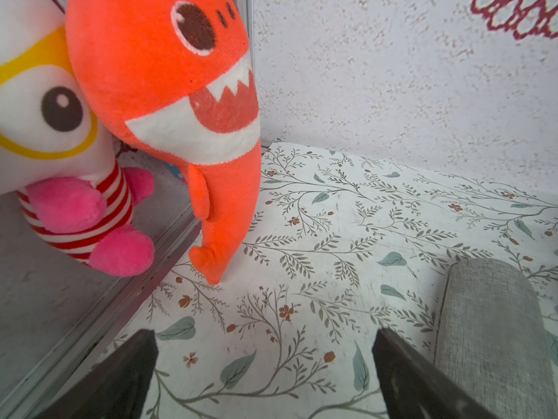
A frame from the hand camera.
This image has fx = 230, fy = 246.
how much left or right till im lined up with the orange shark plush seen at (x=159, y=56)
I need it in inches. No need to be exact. left by 2
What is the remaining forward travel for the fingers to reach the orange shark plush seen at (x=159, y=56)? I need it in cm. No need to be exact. 7
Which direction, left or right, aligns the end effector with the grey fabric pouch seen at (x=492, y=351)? right
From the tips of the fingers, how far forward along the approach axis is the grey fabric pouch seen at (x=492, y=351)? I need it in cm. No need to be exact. 4
